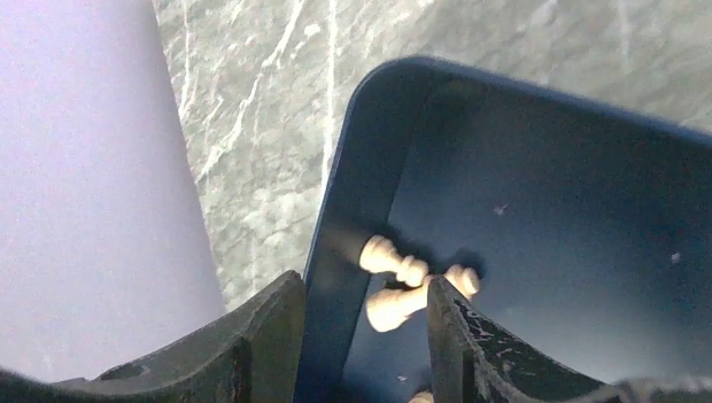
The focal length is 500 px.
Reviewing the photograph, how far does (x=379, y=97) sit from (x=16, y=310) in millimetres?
194

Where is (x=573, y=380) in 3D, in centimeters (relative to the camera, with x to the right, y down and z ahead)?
(3.3, 2.7, 7.1)

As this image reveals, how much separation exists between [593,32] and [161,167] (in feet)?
0.811

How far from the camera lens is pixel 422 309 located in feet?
0.712

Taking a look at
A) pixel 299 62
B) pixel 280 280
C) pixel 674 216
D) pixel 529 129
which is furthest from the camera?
pixel 299 62

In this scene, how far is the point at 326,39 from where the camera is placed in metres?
0.235

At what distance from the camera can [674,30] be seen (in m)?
0.160

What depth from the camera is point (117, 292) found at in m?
0.269

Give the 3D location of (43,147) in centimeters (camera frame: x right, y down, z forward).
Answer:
(-15.8, -2.7, 26.0)

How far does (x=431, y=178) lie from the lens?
0.688 ft

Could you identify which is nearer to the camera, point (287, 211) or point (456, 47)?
point (456, 47)

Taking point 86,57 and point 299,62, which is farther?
point 86,57

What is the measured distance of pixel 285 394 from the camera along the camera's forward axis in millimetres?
125

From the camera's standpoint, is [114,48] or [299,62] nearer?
[299,62]

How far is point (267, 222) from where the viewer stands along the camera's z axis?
26.7cm

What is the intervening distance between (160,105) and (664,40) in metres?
0.276

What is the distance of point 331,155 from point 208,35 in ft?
0.337

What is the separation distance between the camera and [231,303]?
0.289 meters

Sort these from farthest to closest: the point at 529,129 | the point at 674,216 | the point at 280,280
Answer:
the point at 529,129, the point at 674,216, the point at 280,280

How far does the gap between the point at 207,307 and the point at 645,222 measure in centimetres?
24.4

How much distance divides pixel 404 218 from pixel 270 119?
0.298ft

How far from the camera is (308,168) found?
0.814ft

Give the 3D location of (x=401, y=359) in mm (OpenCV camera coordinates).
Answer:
(21, 73, 225)
